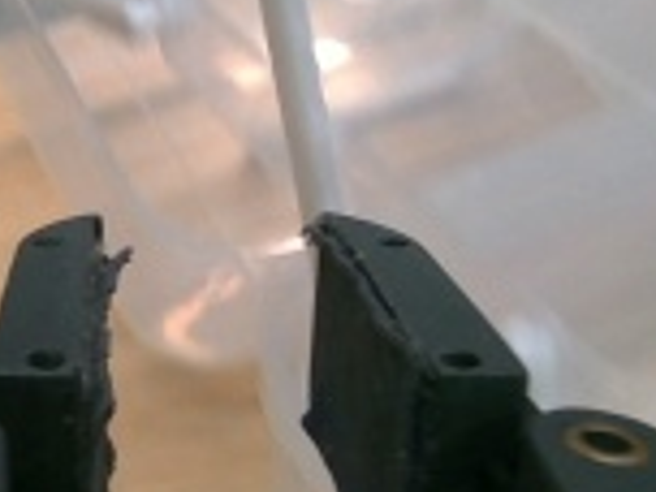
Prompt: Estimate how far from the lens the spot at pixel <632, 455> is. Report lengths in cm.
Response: 7.3

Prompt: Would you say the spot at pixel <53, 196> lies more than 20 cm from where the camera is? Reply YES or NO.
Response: YES

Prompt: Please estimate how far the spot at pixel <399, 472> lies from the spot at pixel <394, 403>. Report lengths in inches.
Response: 0.2

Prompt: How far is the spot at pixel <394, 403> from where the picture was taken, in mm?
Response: 83

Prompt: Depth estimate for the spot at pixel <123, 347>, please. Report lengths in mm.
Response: 328

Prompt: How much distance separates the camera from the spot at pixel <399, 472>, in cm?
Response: 8.2

